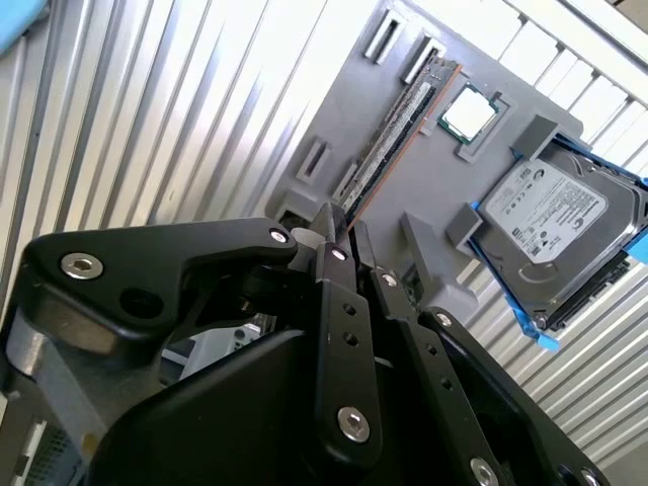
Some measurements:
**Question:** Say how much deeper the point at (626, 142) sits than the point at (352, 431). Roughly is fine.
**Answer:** About 29 cm

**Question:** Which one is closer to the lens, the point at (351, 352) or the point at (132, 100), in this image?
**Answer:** The point at (351, 352)

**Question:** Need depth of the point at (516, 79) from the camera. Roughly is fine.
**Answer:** About 33 cm

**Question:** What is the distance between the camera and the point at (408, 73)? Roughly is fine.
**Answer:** About 32 cm

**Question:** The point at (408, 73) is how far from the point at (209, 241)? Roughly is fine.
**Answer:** About 29 cm

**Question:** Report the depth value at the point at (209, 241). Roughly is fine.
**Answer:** About 9 cm

